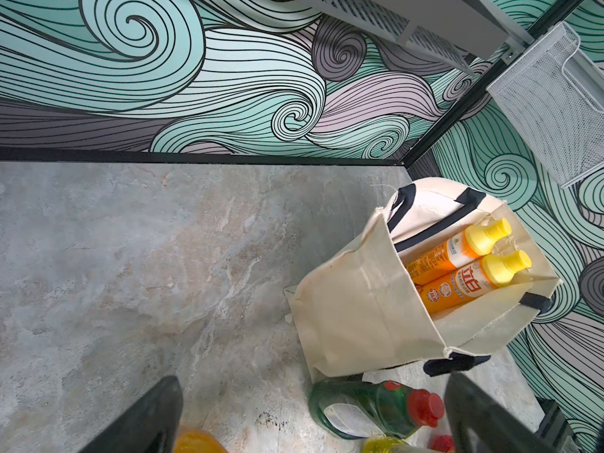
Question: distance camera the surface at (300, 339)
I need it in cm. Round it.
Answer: approx. 43 centimetres

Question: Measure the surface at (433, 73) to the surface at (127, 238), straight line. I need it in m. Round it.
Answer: approx. 0.71 metres

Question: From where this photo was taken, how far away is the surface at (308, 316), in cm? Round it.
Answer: approx. 42 centimetres

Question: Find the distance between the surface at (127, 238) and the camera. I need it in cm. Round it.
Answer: approx. 40 centimetres

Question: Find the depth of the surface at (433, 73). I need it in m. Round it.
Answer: approx. 0.63 metres

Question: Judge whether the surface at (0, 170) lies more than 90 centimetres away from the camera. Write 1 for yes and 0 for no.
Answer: 0

